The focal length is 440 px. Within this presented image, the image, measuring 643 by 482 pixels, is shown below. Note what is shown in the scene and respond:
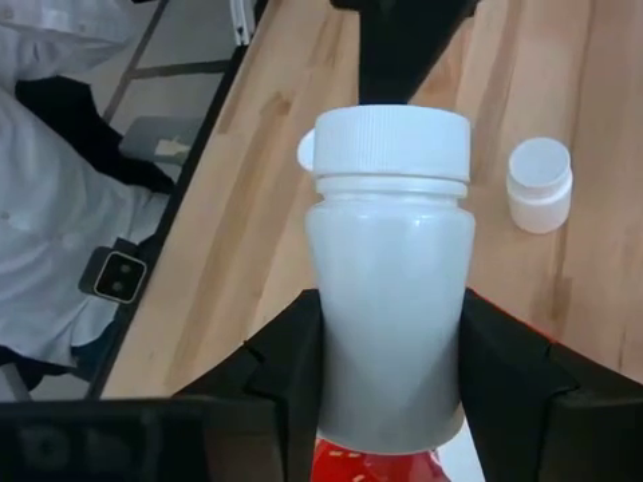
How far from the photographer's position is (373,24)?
0.436 ft

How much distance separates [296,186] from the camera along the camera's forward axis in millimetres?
424

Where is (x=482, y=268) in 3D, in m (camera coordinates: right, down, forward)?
(0.121, 0.020, 0.317)

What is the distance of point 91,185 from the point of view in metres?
0.89

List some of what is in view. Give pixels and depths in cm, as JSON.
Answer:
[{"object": "white sleeve", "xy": [22, 147], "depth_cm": 74.6}, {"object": "white capped bottle", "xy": [390, 281], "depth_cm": 8.2}]

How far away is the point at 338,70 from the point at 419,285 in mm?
424

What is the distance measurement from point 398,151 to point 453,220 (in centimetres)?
1.7

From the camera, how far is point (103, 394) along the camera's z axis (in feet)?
1.42

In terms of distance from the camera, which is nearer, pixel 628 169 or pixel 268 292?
pixel 628 169

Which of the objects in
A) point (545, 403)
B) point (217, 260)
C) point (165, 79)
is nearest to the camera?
point (545, 403)

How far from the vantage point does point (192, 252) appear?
1.482 ft

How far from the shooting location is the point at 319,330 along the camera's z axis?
8.7 centimetres

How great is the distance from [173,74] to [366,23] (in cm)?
236.3

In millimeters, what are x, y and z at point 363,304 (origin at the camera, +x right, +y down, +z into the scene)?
(8, 12, 84)

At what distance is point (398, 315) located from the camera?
0.08 meters

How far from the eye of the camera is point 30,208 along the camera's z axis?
75.4 cm

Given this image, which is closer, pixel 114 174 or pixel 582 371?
pixel 582 371

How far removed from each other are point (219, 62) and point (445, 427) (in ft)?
7.39
